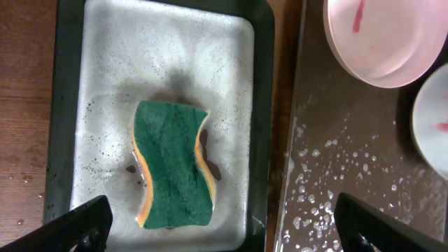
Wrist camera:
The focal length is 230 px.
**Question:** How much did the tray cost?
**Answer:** I can't tell the tray's price from the photo.

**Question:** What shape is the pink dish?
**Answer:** Round

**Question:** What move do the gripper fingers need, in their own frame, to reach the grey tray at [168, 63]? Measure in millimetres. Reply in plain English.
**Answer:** Estimate: 59 mm to the left, 27 mm up and 171 mm forward.

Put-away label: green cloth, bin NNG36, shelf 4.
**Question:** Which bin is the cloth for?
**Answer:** The cloth is for bin NNG36.

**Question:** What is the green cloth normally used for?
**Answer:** Wiping and cleaning surfaces

